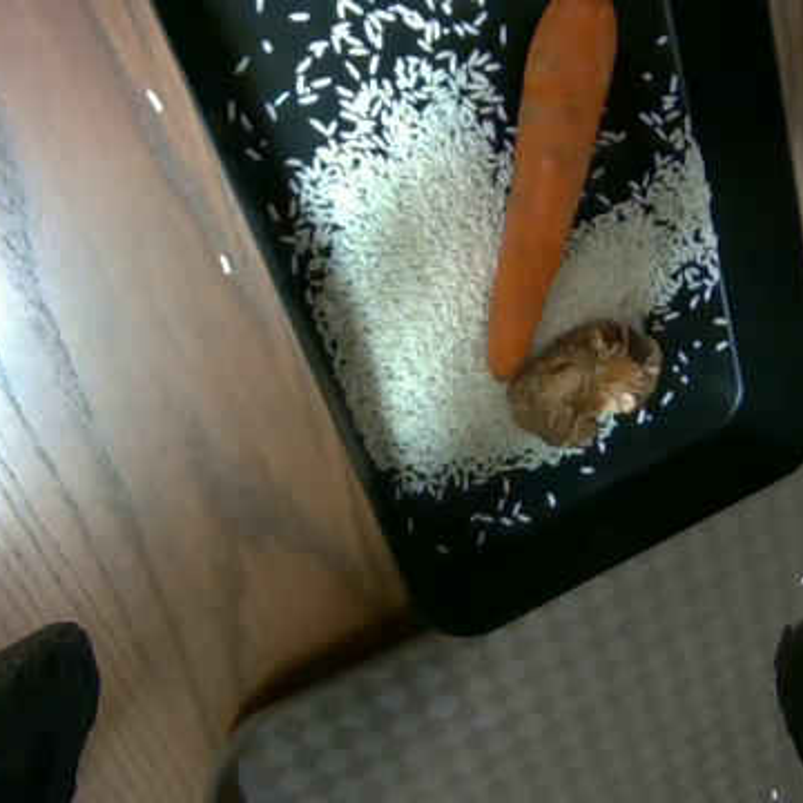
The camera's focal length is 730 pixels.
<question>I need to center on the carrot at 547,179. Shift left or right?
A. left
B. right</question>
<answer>B</answer>
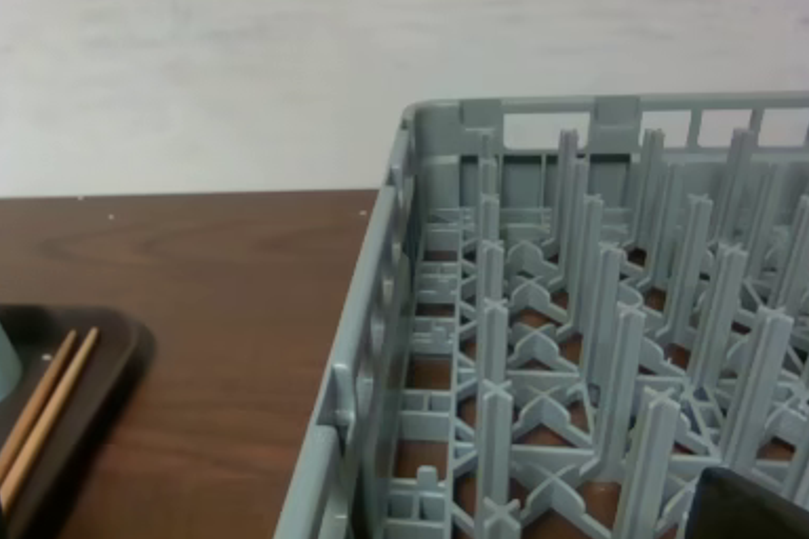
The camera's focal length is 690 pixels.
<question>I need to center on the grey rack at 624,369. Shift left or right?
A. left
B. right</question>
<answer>B</answer>
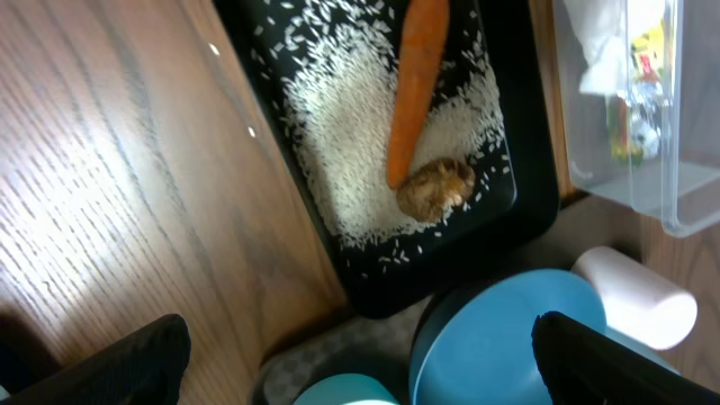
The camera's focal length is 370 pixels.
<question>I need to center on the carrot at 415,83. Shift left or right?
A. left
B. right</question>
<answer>B</answer>
